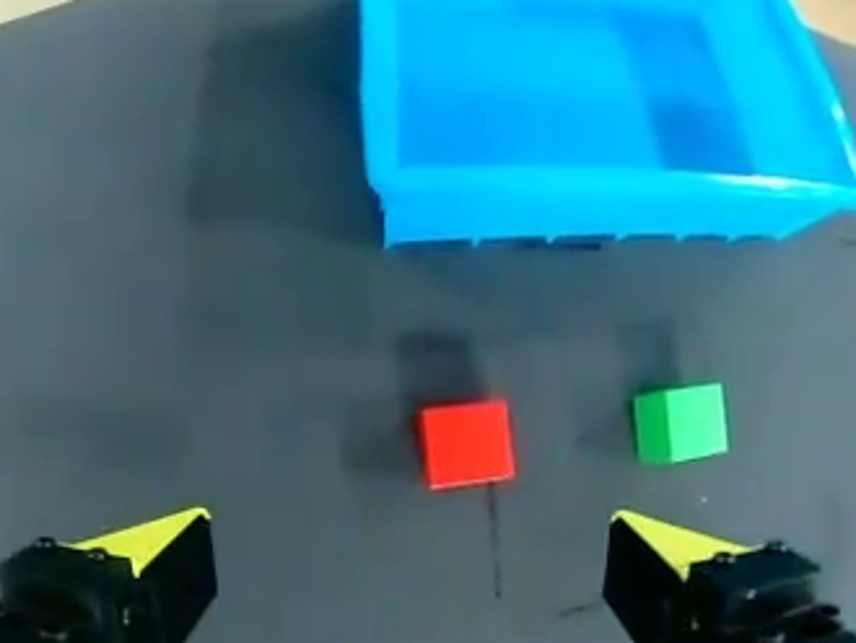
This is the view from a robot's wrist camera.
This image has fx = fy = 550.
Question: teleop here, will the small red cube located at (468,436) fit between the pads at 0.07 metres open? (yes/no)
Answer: yes

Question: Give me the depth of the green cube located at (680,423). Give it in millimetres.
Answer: Looks like 194 millimetres.

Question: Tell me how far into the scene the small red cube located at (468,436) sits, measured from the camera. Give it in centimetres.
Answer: Somewhere near 19.0 centimetres.

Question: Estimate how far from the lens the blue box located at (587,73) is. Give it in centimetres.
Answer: Somewhere near 25.5 centimetres.

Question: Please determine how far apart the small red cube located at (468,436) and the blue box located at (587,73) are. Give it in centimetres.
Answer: Best guess: 19.6 centimetres.

